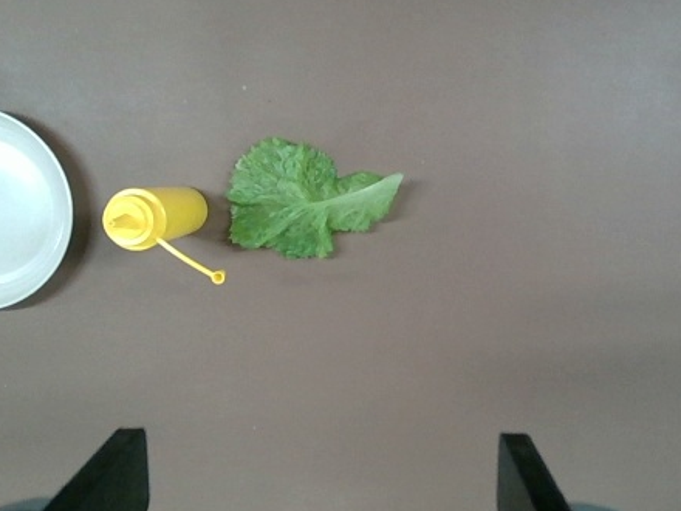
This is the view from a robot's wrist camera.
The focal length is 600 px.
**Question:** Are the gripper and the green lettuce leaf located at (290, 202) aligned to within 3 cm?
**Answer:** No.

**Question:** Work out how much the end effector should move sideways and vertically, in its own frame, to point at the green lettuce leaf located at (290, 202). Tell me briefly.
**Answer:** You'd move 5.9 cm to the left and 3.7 cm up.

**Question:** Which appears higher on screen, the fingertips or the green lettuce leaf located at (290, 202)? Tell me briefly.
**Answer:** In the camera image, the green lettuce leaf located at (290, 202) appears higher than the fingertips.

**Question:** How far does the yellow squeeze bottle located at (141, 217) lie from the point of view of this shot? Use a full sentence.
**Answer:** From the lens, the yellow squeeze bottle located at (141, 217) is about 44.2 cm away.

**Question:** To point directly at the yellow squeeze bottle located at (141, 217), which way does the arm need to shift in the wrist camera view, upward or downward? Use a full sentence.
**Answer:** For pointing at the yellow squeeze bottle located at (141, 217), the required shift in the wrist image is up.

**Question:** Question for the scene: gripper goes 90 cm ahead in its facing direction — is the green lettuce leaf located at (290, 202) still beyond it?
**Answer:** No.

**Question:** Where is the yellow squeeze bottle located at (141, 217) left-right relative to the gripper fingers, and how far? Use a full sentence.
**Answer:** For the fingers to line up with the yellow squeeze bottle located at (141, 217), the hand should shift 15.4 cm to the left.

